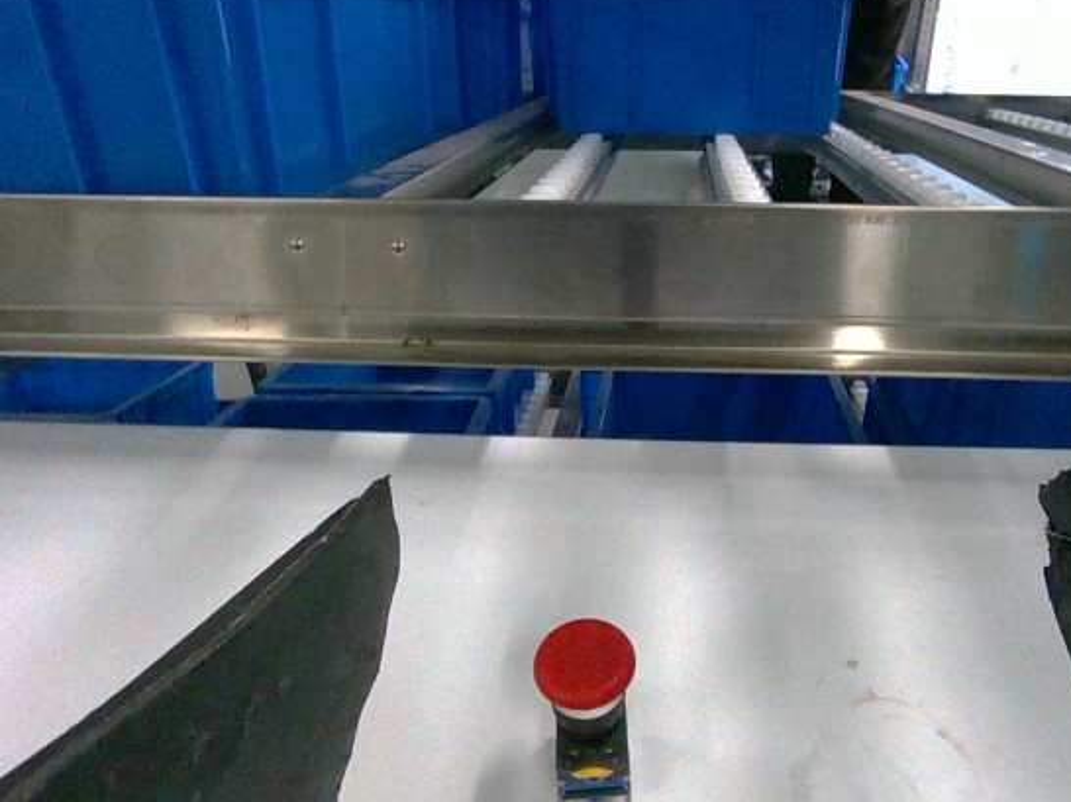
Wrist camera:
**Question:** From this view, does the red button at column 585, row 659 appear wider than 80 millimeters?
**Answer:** no

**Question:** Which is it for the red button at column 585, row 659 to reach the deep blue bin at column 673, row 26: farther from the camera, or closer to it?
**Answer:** farther

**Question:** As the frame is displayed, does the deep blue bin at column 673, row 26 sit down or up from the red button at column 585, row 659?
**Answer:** up

